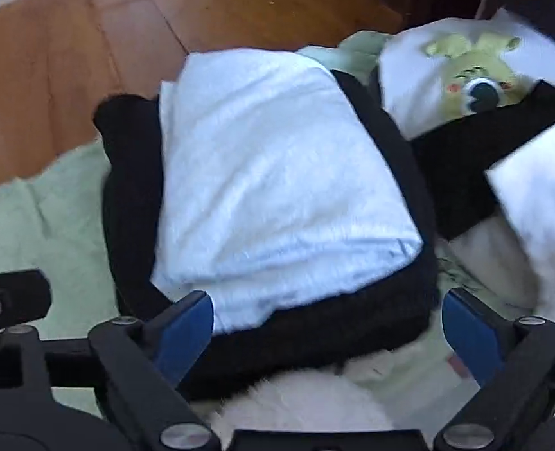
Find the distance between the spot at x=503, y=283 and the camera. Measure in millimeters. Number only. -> 451
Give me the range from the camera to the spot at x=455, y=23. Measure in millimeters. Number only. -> 497
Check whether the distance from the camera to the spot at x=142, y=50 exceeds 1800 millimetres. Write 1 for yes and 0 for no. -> 0
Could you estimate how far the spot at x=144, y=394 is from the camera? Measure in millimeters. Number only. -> 69
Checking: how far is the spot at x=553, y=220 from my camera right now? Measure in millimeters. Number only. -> 368
